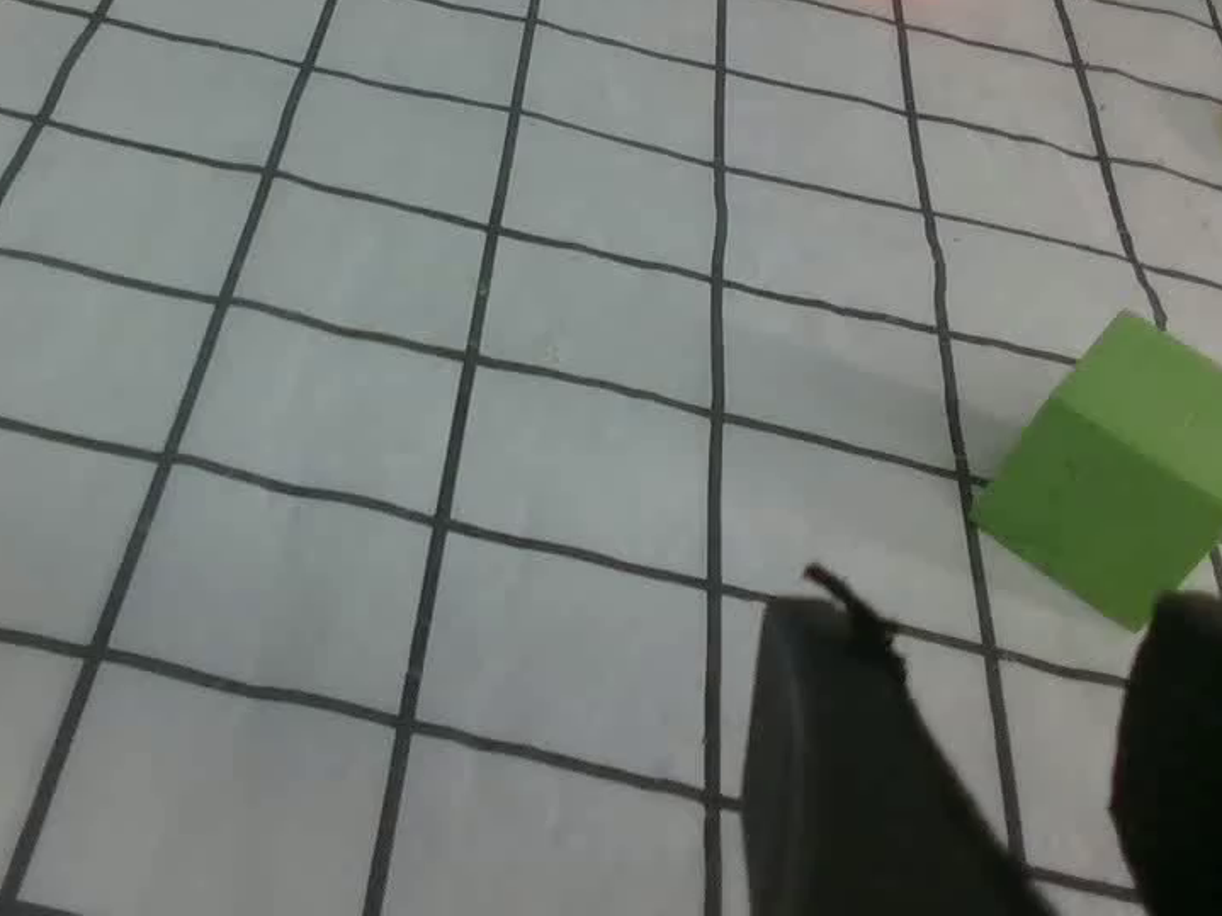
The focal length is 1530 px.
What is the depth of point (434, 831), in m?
0.221
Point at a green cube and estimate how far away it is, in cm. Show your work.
Location: (1137, 466)
Opposite edges: (1056, 582), (1209, 359)
Size in pixels = √((1209 - 1056)² + (582 - 359)²) = 270 px
Real size ≈ 4.7 cm
Depth = focal length × real size / size in pixels = 1530 × 4.7 / 270 = 26.6 cm
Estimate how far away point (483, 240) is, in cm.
31.7
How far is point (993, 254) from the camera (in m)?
0.345
